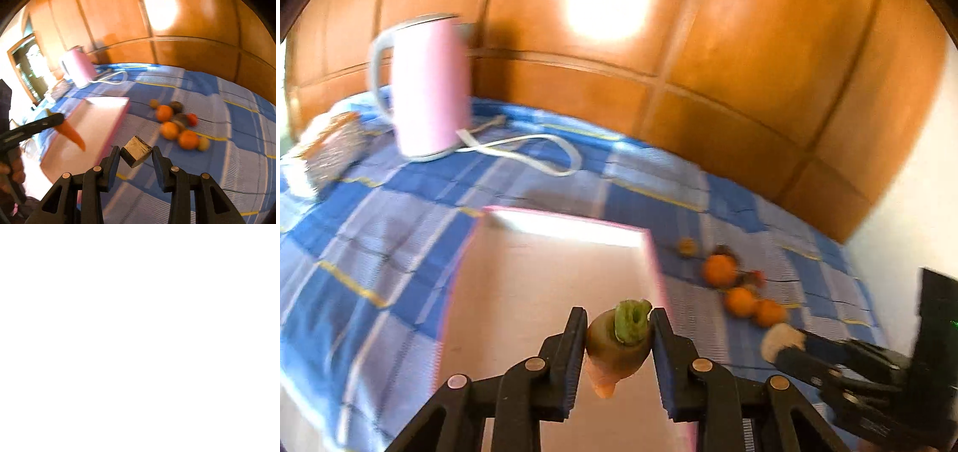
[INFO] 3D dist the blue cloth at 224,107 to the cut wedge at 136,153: 0.271 m
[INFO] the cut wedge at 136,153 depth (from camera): 0.109 m
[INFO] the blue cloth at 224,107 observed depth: 0.212 m
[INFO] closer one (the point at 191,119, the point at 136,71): the point at 191,119
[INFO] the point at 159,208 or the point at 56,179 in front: the point at 159,208
